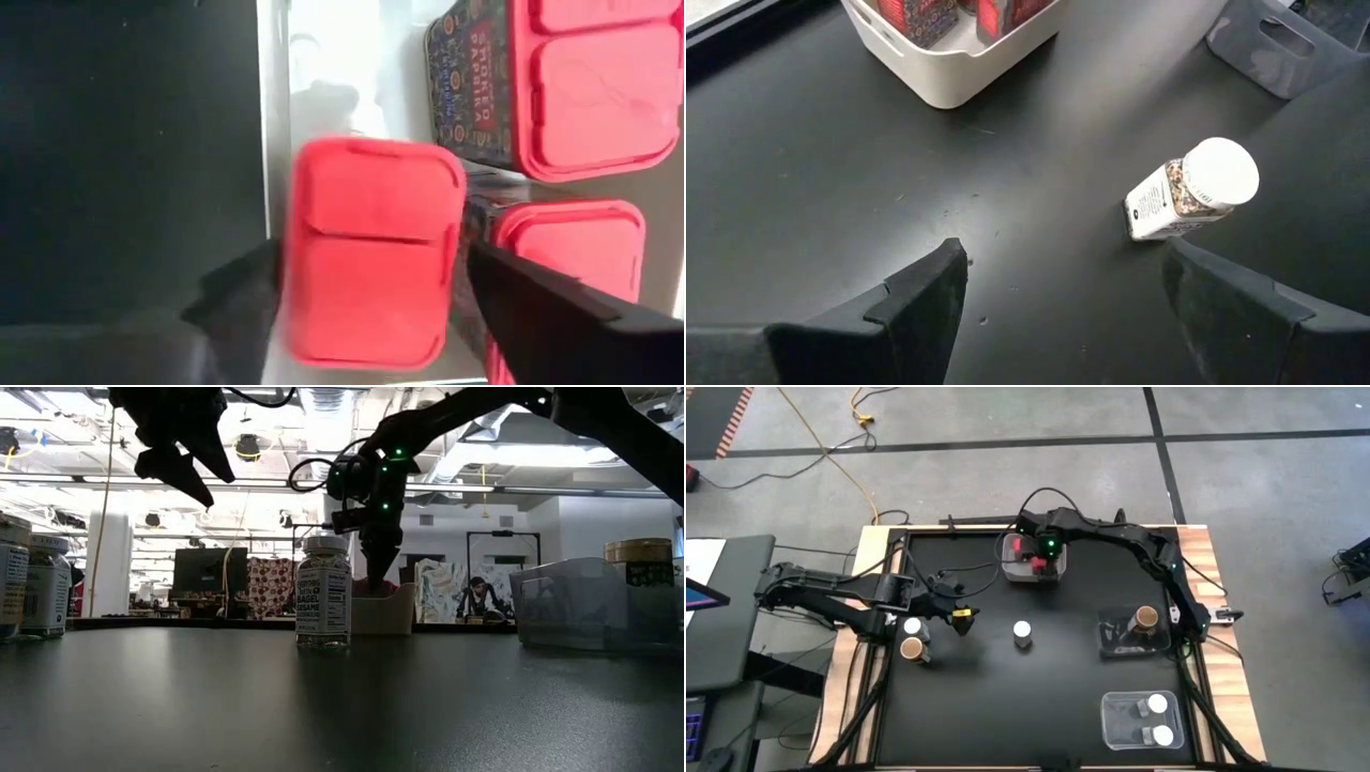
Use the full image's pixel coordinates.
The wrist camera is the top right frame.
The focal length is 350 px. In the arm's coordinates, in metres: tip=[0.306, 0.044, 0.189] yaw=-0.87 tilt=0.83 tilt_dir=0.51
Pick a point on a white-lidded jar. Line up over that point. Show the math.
White-lidded jar: pixel (1189, 193)
Spot straight below the gripper: (997, 322)
Gap right in the picture ≈ 0.107 m
Gap up in the picture ≈ 0.069 m
Picture right, in the arm's axes = (cos(yaw), sin(yaw)) = (cos(-0.87), sin(-0.87)) = (0.645, -0.764)
Picture up, in the arm's axes = (-sin(yaw), cos(yaw)) = (0.764, 0.645)
Move = gap right × picture right + gap up × picture up = 0.107 × (0.645, -0.764) + 0.069 × (0.764, 0.645) = (0.122, -0.037) m
New position = tip + move = (0.306, 0.044) + (0.122, -0.037) = (0.428, 0.007) m
Length of the move = √(0.122² + (-0.037)²) = 0.127 m
Lined up already (within 0.02 m)? 0.127 ≥ 0.02, so no
